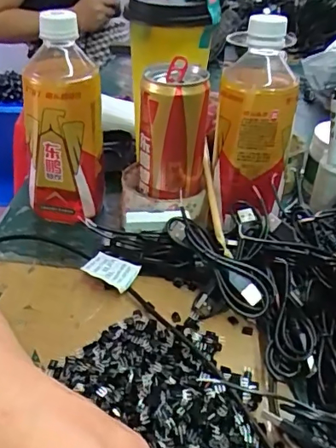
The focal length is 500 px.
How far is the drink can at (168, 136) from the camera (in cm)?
42.8
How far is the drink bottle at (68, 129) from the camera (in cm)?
45.2
